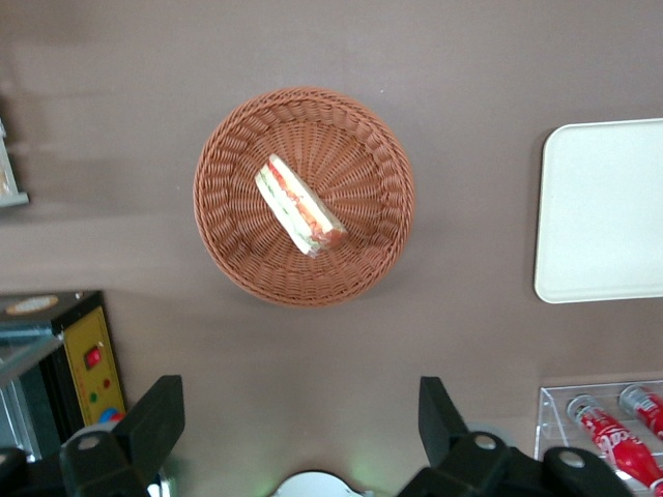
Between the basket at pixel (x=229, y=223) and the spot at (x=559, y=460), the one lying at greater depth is the basket at pixel (x=229, y=223).
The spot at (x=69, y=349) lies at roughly 0.528 metres from the camera.
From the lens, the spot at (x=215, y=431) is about 0.681 metres away.
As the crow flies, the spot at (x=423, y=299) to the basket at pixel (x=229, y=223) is 0.313 metres.
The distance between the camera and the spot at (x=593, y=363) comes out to 0.651 metres.
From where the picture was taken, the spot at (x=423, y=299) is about 0.622 metres away.
